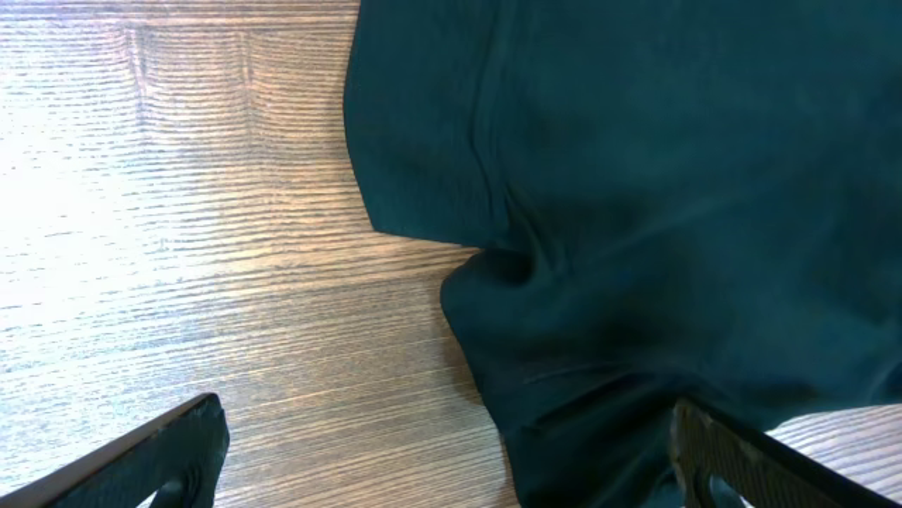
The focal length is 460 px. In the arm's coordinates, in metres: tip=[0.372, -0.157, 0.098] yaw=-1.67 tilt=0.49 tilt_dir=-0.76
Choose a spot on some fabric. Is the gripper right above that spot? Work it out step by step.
Fabric: at (646, 143)
Where the gripper would land: (371, 312)
Error right in the image: about 0.141 m
Error up in the image: about 0.081 m
Image right, in the arm's axes = (cos(yaw), sin(yaw)) = (cos(-1.67), sin(-1.67)) = (-0.099, -0.995)
Image up, in the arm's axes = (-sin(yaw), cos(yaw)) = (0.995, -0.099)
Move = error right * image right + error up * image up = 0.141 * (-0.099, -0.995) + 0.081 * (0.995, -0.099) = (0.067, -0.148) m
Target = tip + move = (0.372, -0.157) + (0.067, -0.148) = (0.439, -0.305) m
Length of the move = sqrt(0.067^2 + (-0.148)^2) = 0.162 m
Lined up (within 0.02 m)? 0.162 >= 0.02, so no
